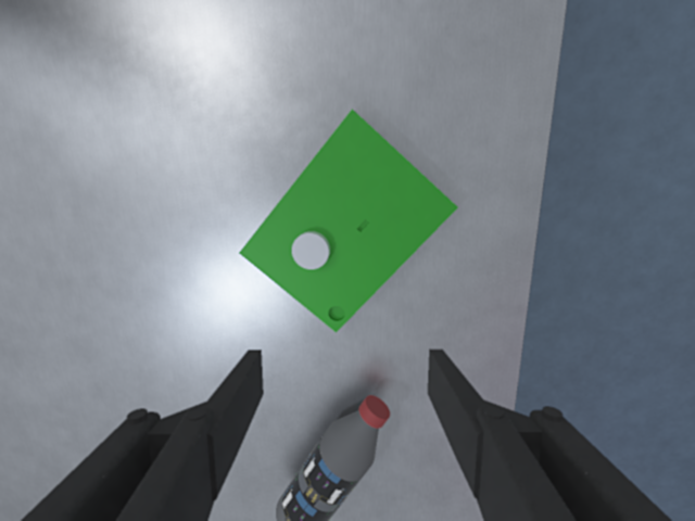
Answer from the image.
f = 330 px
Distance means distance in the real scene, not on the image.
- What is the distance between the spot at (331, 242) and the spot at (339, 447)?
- 8.1 inches
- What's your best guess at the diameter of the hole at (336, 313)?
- 0.7 inches
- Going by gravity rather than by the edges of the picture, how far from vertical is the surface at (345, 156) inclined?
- 90°
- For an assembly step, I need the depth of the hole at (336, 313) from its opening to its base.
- 0.2 inches
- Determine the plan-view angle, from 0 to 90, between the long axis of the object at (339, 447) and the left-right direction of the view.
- 60°
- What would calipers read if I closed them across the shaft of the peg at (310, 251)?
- 1.3 inches
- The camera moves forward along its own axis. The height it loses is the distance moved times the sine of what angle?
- 74°
